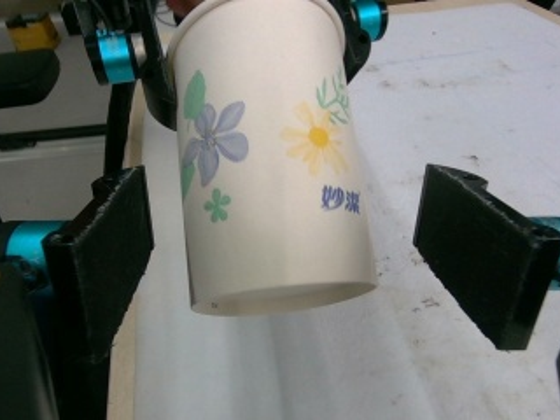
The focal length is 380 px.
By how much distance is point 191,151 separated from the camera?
10.3cm

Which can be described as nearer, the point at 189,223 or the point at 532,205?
the point at 189,223

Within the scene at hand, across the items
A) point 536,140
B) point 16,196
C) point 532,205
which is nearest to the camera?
point 532,205

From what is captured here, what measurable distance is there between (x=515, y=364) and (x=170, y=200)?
228 mm

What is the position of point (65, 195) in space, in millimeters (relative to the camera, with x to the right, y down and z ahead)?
(-679, -47, 1157)

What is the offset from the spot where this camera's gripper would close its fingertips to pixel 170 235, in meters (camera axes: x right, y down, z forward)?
(-0.075, 0.011, 0.139)

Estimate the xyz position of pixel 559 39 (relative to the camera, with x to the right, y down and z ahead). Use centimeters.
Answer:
(32.2, -19.8, 46.2)

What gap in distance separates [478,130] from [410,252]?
0.158 m

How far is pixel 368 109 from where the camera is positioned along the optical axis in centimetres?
35.9

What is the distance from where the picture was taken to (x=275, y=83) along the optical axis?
99mm

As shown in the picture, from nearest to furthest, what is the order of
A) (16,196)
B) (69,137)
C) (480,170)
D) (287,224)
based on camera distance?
(287,224), (480,170), (16,196), (69,137)

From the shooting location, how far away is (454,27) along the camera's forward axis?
0.491m

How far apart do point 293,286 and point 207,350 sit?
0.128m

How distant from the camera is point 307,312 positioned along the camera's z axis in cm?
21.3

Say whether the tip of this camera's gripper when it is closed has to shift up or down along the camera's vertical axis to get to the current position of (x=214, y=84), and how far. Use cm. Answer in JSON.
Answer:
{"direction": "up", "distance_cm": 4.0}

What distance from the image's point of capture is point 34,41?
6.387ft

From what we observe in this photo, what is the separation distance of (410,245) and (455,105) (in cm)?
18.5

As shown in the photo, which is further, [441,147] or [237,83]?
[441,147]

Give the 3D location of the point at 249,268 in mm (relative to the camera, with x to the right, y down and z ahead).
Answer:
(-7, 14, 90)

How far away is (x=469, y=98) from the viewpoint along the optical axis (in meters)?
0.371

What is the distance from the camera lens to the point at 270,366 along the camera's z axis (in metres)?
0.191

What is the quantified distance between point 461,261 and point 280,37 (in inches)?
2.83

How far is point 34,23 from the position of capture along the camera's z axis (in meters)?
1.902

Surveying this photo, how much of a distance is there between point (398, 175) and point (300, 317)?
0.142 metres

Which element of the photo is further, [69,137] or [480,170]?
[69,137]

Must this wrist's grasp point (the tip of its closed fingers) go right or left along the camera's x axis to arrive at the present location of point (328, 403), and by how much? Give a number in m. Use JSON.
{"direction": "right", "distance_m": 0.021}

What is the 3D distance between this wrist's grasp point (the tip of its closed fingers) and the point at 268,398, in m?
0.108
